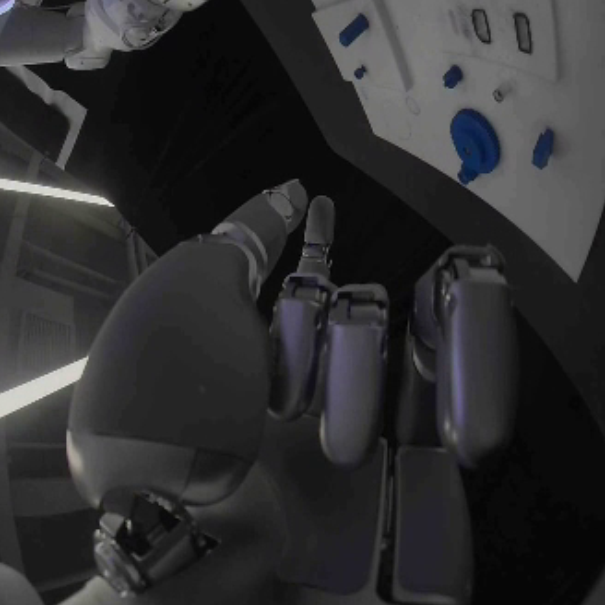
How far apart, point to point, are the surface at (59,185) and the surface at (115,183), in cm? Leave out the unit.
170.0
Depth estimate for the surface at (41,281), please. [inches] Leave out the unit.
61.0
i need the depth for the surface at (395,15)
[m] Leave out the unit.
0.188
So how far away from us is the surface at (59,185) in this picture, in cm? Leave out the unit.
173.2
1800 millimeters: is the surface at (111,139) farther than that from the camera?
no
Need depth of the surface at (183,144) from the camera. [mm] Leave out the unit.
1093
